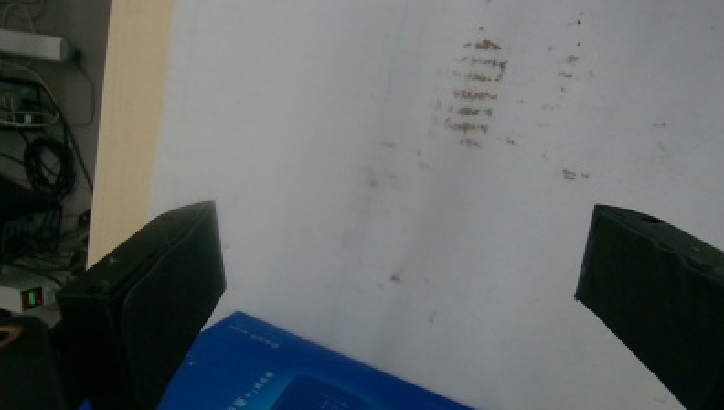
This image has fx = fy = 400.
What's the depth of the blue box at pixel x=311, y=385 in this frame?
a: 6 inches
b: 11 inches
b
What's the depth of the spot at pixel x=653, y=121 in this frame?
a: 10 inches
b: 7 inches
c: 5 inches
a
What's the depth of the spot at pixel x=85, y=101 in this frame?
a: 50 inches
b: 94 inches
a
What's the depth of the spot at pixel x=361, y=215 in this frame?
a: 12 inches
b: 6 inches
a
